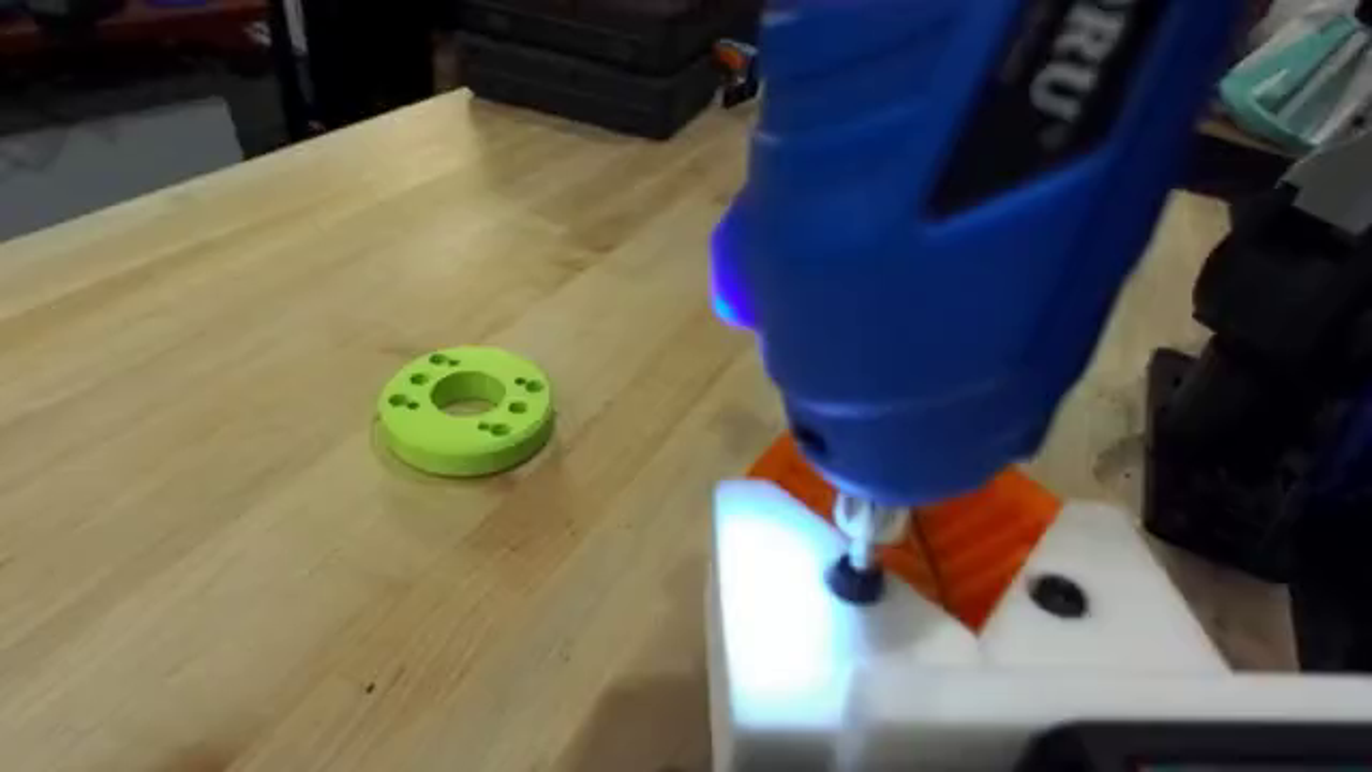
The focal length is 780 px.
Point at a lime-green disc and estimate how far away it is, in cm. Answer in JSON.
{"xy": [464, 406], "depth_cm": 43.0}
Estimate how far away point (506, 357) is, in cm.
43.8
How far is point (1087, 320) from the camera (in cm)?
10.2
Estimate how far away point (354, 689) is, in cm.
29.8
